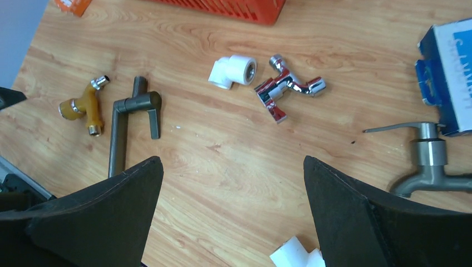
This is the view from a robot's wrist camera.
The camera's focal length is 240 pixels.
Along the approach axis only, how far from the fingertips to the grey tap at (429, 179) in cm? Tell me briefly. 3.2 centimeters in the pointing direction.
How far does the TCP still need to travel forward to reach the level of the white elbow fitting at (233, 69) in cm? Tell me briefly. 18.9 centimeters along the approach axis.
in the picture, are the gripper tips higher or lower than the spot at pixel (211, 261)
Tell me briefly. The gripper tips are higher in the picture.
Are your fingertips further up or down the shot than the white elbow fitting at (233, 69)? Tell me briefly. In the shot, the fingertips appear further down.
